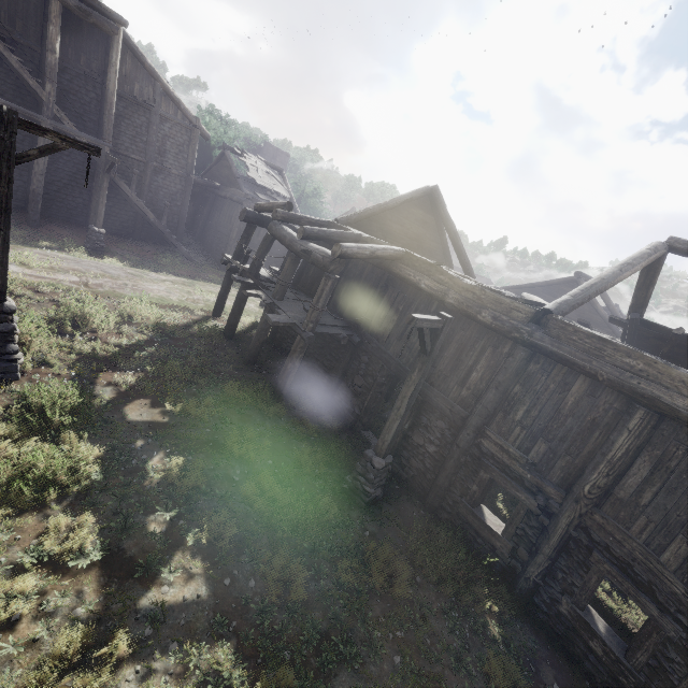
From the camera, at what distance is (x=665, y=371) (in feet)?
19.7

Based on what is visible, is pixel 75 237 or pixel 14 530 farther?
pixel 75 237

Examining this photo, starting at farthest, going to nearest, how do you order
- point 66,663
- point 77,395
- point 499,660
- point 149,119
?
point 149,119 > point 77,395 > point 499,660 > point 66,663

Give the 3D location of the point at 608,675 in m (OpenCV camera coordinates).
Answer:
(4.65, 5.81, 6.03)

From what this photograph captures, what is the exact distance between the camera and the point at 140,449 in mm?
7266

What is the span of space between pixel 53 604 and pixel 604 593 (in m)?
11.1

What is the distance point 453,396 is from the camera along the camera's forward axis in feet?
29.1

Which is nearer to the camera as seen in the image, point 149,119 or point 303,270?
point 303,270

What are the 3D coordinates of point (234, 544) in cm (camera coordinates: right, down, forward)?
(-193, 354, 608)

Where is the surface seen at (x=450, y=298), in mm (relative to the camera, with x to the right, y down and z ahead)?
(2866, -1224, 9219)

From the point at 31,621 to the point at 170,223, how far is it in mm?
23811

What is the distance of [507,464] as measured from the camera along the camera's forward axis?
768cm

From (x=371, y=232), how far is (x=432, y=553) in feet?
41.3

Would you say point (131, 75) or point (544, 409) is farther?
point (131, 75)

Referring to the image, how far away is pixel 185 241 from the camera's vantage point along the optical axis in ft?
85.2

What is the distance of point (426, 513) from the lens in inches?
343

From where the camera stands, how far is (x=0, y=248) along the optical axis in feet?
21.7

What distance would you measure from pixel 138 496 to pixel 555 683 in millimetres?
7934

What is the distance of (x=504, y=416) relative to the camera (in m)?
7.86

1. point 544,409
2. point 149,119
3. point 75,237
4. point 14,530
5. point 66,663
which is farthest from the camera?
point 149,119

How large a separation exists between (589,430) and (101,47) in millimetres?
26603

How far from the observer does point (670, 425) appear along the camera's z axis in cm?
587

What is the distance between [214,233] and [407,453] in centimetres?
2308
